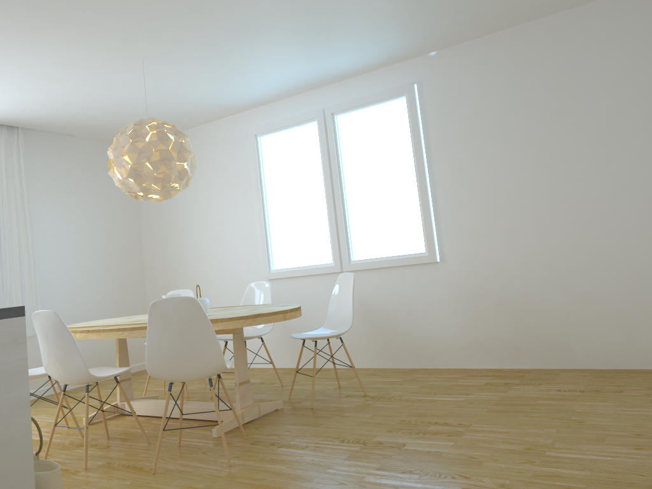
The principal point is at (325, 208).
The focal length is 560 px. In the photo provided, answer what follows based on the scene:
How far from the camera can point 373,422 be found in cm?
342

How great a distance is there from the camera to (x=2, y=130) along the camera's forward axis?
5581 millimetres

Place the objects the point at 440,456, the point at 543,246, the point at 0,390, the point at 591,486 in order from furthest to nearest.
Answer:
the point at 543,246 > the point at 440,456 > the point at 591,486 > the point at 0,390

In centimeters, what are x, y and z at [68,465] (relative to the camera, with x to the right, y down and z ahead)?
(-149, 148, 325)

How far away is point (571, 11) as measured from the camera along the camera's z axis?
4296 millimetres

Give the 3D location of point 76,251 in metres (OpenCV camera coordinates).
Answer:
(-2.71, 0.46, 6.13)

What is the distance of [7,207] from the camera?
5.50 m

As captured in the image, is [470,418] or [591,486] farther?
[470,418]

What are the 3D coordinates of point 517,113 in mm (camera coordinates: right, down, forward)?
(1527, -760, 4496)

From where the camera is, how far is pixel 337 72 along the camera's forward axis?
513 cm

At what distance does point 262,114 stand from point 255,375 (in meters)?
2.64

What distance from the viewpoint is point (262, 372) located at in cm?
554

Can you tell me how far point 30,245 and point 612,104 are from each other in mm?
5393

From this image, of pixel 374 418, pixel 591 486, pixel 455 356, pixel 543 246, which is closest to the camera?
pixel 591 486

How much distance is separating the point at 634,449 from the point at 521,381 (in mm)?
1481

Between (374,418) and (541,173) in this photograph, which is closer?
(374,418)

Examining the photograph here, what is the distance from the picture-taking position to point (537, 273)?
4.38 metres

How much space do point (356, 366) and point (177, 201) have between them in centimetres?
287

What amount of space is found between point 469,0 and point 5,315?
3438mm

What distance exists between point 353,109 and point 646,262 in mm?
2724

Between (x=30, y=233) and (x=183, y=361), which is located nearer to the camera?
(x=183, y=361)

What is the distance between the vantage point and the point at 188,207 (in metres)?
6.47

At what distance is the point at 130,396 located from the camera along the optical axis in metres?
4.47
